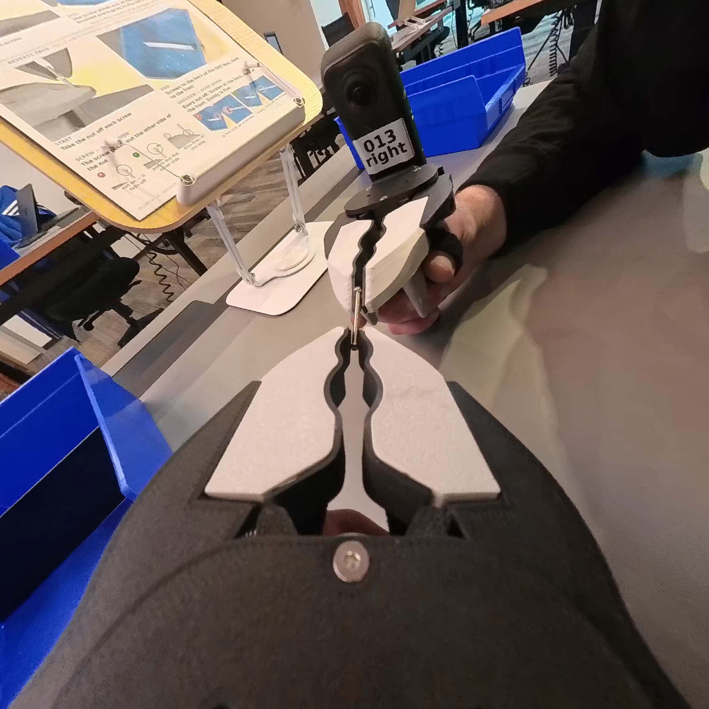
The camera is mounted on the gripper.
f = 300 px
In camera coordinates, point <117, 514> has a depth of 29.4 cm.
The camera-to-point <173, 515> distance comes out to 5.9 cm.
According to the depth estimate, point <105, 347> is 249.4 cm from the camera.
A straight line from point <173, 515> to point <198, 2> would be 62.5 cm long.
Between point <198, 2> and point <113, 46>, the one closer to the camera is point <113, 46>.
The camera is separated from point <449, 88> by 45.6 cm.
